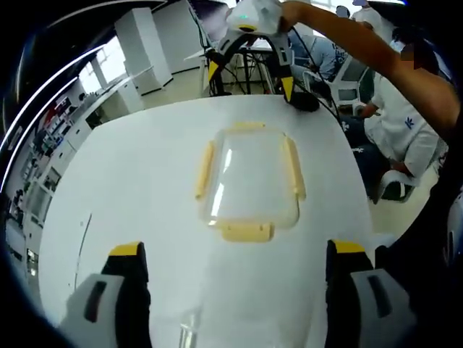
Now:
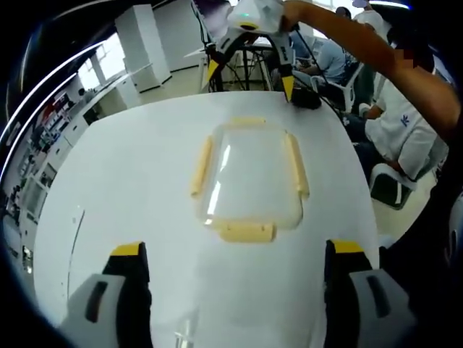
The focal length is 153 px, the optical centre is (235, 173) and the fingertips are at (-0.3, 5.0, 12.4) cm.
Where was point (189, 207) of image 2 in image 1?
[193, 209]
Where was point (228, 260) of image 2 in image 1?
[230, 259]
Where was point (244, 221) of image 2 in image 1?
[244, 222]
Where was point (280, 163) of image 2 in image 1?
[278, 166]
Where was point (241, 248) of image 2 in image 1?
[241, 247]
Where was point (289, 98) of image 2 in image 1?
[289, 99]
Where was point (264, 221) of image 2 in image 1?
[262, 221]
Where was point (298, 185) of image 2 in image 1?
[295, 188]
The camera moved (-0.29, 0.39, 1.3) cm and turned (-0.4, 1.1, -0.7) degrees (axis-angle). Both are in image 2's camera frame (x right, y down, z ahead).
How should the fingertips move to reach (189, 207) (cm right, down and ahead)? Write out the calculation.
In image 1: (193, 209)
Lens distortion: small
With the camera's turn undone = (193, 209) rotated by (0.4, -1.1, 0.7) degrees = (189, 208)
Shift in y = 208 − 207 = 1 px, too small to triangulate
Depth ≈ 20.6 cm
Right of the camera ≈ -6.5 cm
Down from the camera ≈ 4.8 cm
Offset = (right, down, depth) − fingertips = (-6.5, 4.8, 20.6) − (-0.3, 5.0, 12.4) = (-6.2, -0.2, 8.2) cm
Between the fingers? no
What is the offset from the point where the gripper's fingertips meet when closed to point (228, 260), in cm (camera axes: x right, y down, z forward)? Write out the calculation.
In image 1: (230, 259)
Lens distortion: too large to triangulate
Depth ≈ 15.8 cm
Right of the camera ≈ -0.8 cm
Down from the camera ≈ 10.2 cm
Offset = (right, down, depth) − fingertips = (-0.8, 10.2, 15.8) − (-0.3, 5.0, 12.4) = (-0.5, 5.2, 3.4) cm
Between the fingers? no
